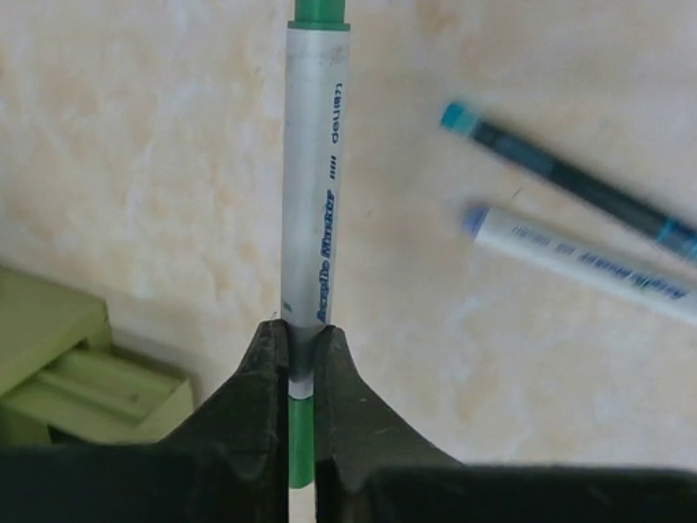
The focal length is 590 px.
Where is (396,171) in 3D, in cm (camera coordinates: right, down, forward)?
(1.7, -3.4, 22.4)

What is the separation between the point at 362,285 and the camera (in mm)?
253

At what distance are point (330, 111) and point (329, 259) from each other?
32 millimetres

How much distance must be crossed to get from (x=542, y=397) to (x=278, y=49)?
0.170 metres

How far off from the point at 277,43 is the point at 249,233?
0.277 feet

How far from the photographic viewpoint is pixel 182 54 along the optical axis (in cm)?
24.2

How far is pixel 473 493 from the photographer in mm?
32

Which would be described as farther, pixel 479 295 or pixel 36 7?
pixel 36 7

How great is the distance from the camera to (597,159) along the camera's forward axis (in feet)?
0.635

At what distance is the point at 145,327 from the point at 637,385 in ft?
0.802

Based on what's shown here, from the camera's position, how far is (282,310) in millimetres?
137

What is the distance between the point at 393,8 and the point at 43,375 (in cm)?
24.9

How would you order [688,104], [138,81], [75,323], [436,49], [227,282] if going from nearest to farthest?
[688,104]
[436,49]
[138,81]
[227,282]
[75,323]

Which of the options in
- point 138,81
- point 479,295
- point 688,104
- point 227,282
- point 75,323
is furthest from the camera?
point 75,323

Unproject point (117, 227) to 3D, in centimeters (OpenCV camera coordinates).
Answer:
(-12.3, -1.8, 30.4)

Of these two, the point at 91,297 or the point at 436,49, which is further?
the point at 91,297

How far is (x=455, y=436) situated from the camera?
0.872ft

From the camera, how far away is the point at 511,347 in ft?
0.771

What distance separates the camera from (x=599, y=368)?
0.733 feet

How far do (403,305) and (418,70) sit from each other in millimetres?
94

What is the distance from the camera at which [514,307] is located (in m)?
0.227

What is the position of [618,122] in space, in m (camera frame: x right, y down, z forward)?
(0.082, -0.042, 0.187)

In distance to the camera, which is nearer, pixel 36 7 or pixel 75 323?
pixel 36 7
